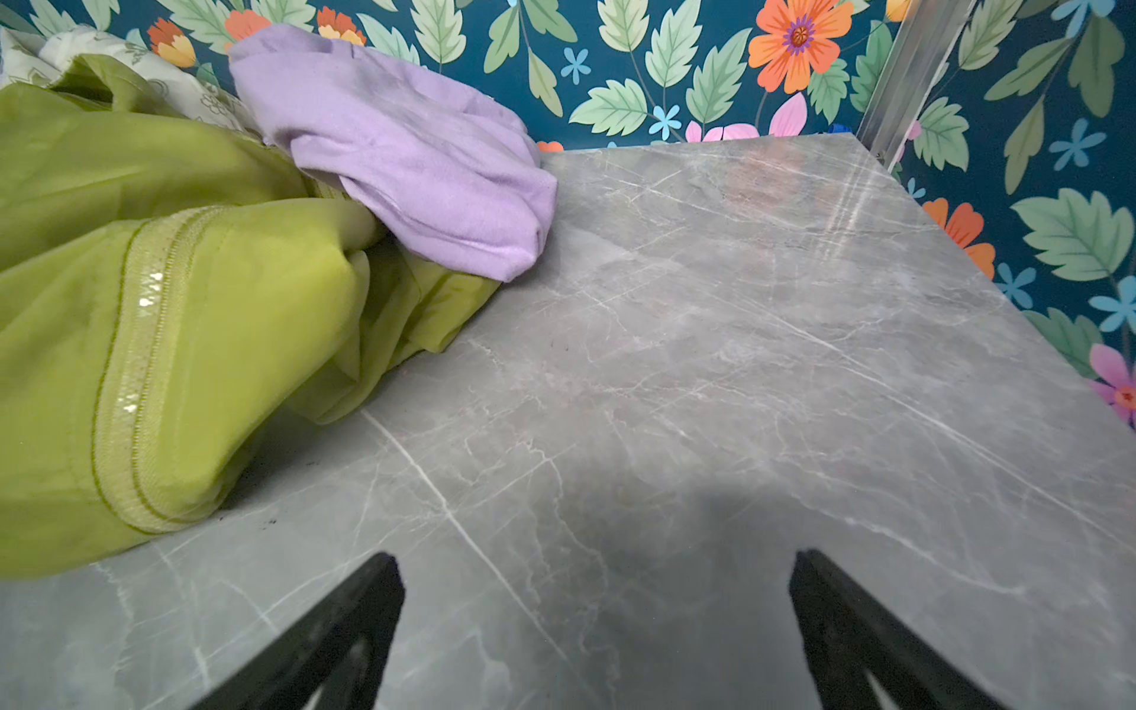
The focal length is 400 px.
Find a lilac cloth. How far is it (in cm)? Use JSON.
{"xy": [428, 151], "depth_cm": 20.1}
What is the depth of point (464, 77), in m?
0.38
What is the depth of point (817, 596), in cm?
8.3
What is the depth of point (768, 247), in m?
0.28
